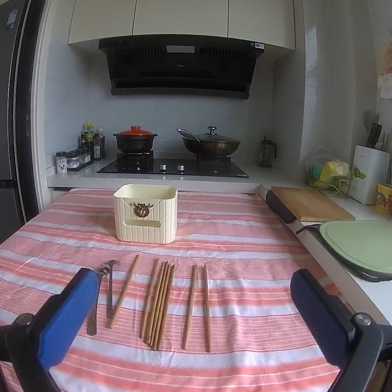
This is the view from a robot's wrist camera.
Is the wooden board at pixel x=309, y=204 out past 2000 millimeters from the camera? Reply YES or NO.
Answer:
NO.
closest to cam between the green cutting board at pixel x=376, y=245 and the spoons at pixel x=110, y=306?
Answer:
The spoons.
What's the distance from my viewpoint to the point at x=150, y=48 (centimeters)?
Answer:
About 108 centimeters.
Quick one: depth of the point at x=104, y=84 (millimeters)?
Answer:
About 1386 millimeters.
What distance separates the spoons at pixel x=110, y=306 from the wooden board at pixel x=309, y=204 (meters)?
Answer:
About 0.68 meters.
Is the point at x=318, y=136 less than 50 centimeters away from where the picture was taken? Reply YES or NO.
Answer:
NO.
